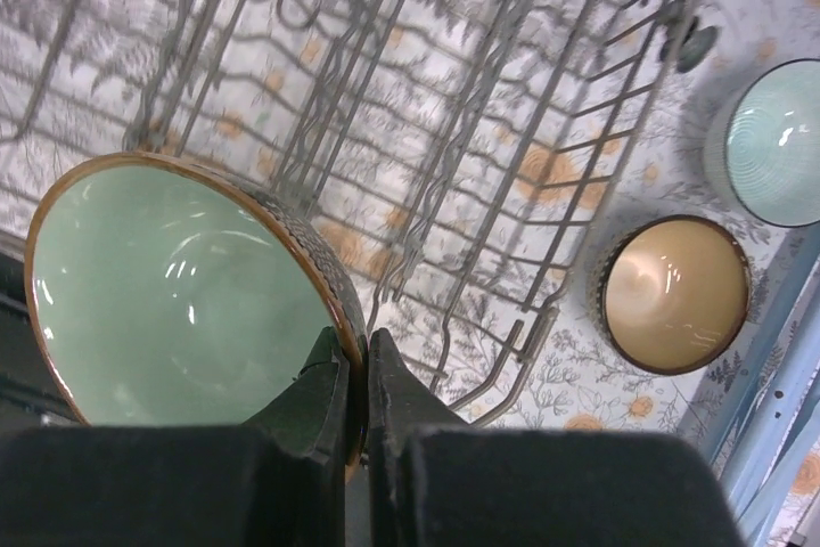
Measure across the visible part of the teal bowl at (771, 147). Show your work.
Actual span ≈ 10.4 cm
Opposite edges: (771, 70), (771, 223)
Span in the image = 223 - 70 = 153 px
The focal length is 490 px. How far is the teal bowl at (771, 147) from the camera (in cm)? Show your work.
Depth = focal length × actual span / span in the image = 490 × 10.4 / 153 = 33.3 cm
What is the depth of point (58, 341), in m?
0.166
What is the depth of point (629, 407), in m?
0.412
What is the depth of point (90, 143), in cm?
34.4
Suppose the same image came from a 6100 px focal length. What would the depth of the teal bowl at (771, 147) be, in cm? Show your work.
Depth = focal length × actual span / span in the image = 6100 × 10.4 / 153 = 414.6 cm
